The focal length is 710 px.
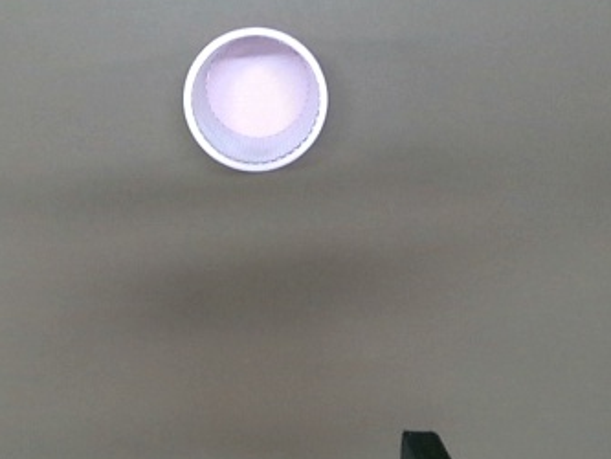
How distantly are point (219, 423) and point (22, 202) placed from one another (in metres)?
0.244

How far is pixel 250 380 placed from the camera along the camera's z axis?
595 millimetres

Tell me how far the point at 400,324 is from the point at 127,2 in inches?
12.97

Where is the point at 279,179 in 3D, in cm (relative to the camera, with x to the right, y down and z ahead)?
(-2.1, -3.9, 55.0)

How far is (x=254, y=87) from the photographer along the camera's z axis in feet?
1.730

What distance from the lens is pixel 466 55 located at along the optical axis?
0.533 m

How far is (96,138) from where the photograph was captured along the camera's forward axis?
0.531m

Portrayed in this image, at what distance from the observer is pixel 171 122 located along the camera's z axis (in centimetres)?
53.2

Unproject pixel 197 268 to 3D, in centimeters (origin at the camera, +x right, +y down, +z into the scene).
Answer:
(-8.7, 3.1, 56.6)

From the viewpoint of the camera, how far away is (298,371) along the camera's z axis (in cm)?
59.6

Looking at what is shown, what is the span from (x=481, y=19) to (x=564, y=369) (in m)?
0.292

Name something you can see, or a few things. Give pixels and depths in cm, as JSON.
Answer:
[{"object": "pink cup", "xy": [255, 101], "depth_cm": 53.1}]

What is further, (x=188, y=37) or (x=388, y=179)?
(x=388, y=179)

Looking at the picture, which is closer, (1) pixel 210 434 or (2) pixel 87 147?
(2) pixel 87 147

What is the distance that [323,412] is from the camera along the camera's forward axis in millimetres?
607

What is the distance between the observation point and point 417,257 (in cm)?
57.5

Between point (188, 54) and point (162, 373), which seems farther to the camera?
point (162, 373)

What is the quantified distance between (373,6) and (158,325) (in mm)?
301
